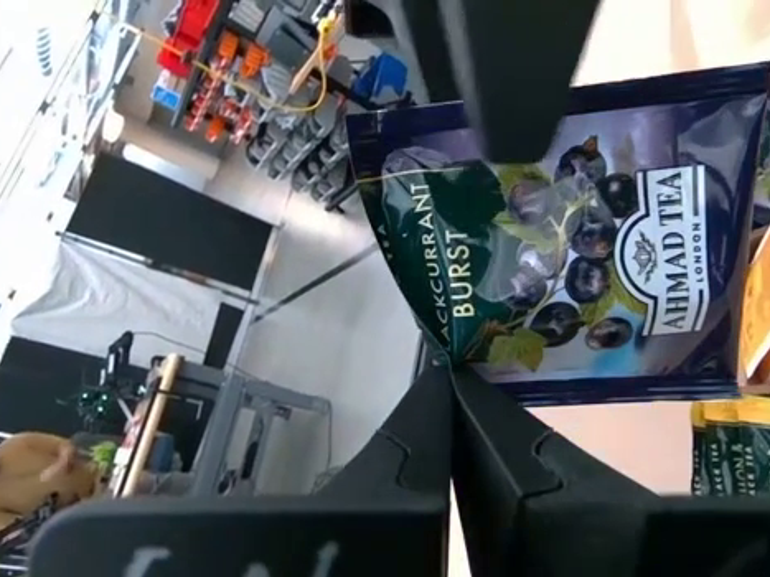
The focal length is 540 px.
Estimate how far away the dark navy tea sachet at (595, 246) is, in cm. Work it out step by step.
Real size ≈ 6.6 cm
Opposite edges: (393, 271), (747, 229)
Size in the image = √((747 − 393)² + (271 − 229)²) = 356 px
Distance = focal length × real size / size in the image = 540 × 6.6 / 356 = 10.0 cm
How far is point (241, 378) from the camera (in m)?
2.674
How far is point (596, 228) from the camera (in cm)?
10.0
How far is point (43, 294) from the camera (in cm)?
415.8
